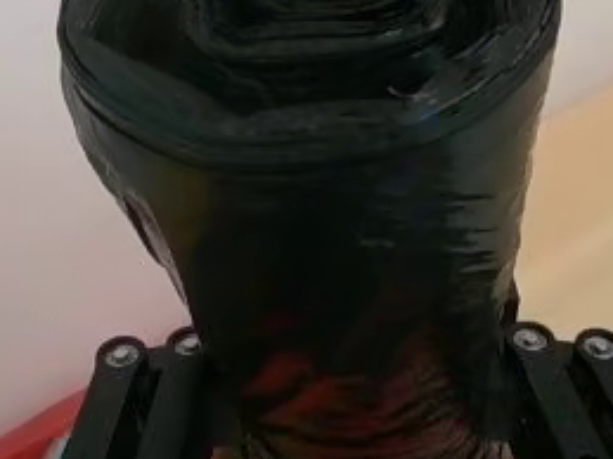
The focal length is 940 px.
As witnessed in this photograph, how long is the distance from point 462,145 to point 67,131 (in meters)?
0.282

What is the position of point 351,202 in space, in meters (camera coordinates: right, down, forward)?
(0.004, -0.003, 0.090)

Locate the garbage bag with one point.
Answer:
(315, 112)

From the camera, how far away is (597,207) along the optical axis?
1.655ft

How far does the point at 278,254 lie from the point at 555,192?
16.07 inches

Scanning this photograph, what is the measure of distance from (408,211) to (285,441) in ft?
0.188

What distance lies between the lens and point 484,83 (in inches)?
3.50

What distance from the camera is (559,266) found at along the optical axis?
19.54 inches

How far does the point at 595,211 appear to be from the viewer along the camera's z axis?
1.654 ft

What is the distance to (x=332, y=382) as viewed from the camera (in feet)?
0.389

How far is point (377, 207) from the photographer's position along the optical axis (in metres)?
0.091

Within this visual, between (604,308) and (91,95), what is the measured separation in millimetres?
422

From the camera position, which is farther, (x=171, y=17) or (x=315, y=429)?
(x=315, y=429)

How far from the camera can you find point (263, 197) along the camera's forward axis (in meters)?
0.089

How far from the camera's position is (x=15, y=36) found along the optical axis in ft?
1.072

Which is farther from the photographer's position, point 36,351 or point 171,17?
point 36,351

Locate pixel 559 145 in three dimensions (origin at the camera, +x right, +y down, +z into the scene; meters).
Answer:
(0.130, -0.044, 0.476)

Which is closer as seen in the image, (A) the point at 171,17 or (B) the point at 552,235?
(A) the point at 171,17
